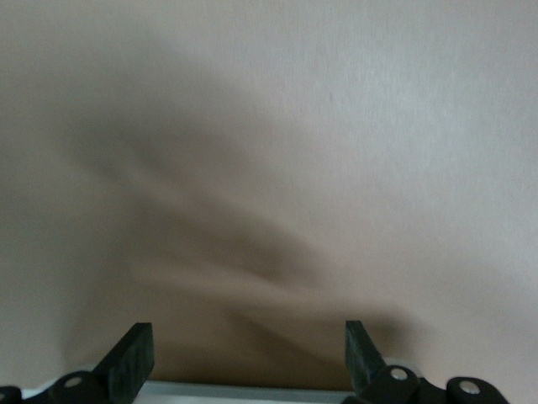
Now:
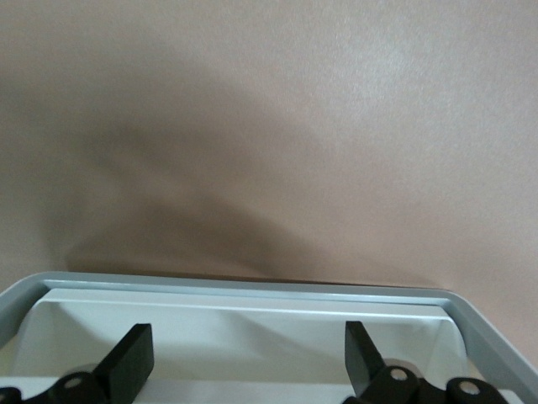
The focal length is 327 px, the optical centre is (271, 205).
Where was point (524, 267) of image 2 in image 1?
[505, 379]
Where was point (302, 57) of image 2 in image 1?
[310, 206]
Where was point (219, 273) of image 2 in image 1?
[225, 378]
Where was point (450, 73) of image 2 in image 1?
[441, 222]
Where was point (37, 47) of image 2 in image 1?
[71, 189]
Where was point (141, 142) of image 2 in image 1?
[160, 268]
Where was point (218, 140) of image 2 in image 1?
[231, 269]
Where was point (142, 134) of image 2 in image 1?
[161, 261]
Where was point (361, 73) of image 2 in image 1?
[362, 220]
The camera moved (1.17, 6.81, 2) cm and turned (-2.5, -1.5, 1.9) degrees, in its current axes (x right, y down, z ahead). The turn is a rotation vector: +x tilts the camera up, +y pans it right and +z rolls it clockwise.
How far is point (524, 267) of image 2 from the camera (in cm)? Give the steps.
Same point in image 1: (505, 379)
Lens distortion: small
Without the rotation = (505, 379) rotated by (2.5, 1.5, -1.9) degrees = (518, 356)
Shift in y = 356 - 267 = 89 px
Pixels from centre = 356 - 205 = 151 px
Depth = (focal length * move down - pixels from centre * move ahead) / shift = (327 * 6.81 - 151 * 2) / 89 = (2226.87 - 302) / 89 = 1924.87 / 89 = 21.6 cm
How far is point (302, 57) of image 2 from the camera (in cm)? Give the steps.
Same point in image 1: (310, 206)
Lens distortion: small
Without the rotation = (310, 206) rotated by (2.5, 1.5, -1.9) degrees = (319, 190)
Shift in y = 190 - 57 = 133 px
Pixels from centre = 190 - 205 = -15 px
Depth = (focal length * move down - pixels from centre * move ahead) / shift = (327 * 6.81 - (-15) * 2) / 133 = (2226.87 - (-30)) / 133 = 2256.87 / 133 = 17.0 cm
